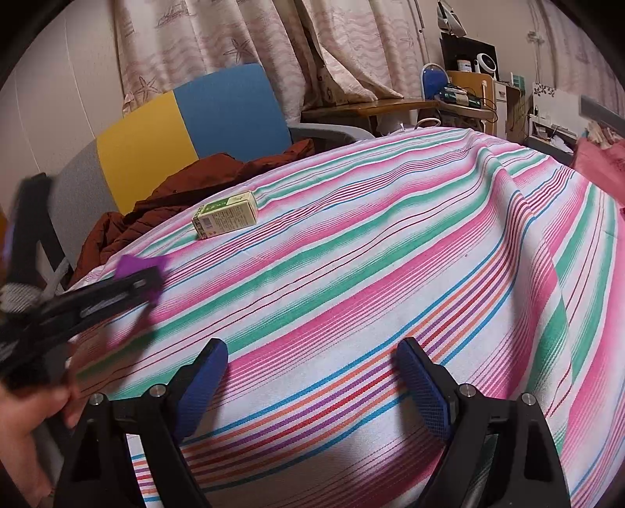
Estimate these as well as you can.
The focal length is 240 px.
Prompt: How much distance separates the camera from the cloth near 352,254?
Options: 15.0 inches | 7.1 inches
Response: 7.1 inches

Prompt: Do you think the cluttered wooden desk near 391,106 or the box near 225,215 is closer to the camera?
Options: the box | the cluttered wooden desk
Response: the box

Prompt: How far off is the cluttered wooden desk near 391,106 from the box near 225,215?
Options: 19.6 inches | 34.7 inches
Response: 34.7 inches

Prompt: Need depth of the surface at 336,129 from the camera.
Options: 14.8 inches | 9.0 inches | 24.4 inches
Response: 24.4 inches

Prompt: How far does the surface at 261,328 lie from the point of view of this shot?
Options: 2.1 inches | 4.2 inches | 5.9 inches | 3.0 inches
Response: 5.9 inches

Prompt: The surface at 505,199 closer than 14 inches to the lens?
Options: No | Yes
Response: Yes

